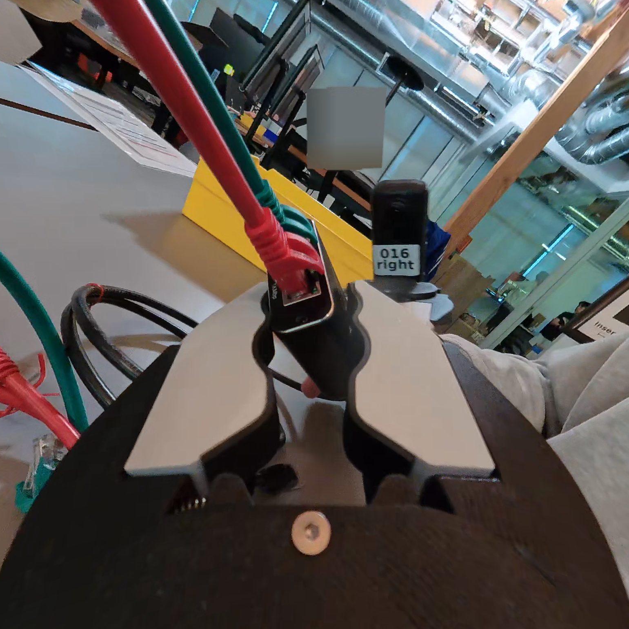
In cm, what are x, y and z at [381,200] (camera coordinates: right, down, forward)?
(5.3, -9.1, 25.9)

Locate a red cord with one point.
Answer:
(187, 87)

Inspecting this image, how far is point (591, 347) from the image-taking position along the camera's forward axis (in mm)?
359

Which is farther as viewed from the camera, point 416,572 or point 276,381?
point 276,381

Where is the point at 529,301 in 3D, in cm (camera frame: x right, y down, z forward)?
(247.4, -16.2, 377.1)

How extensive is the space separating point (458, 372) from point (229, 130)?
80 mm

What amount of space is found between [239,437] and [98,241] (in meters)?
0.291

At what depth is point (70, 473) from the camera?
0.063 metres

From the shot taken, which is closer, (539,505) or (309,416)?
(539,505)

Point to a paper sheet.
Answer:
[128,129]

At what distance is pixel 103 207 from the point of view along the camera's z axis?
336 mm

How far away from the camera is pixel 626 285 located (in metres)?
0.752

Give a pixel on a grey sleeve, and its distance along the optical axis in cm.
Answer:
(603, 447), 26.8 cm

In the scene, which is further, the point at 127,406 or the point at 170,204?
the point at 170,204

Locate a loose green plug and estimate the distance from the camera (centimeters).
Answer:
(39, 468), 12.4 centimeters

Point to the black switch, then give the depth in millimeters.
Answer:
[306, 328], 105 millimeters

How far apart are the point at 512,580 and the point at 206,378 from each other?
0.226ft

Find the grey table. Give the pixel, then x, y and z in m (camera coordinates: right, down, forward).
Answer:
(52, 214), at (-0.220, -0.085, 0.276)

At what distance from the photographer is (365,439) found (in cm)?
7.1

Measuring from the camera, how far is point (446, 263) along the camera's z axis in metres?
4.473

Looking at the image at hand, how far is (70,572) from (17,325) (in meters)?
0.182

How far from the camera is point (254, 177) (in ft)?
0.281

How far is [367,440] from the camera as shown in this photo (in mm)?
70
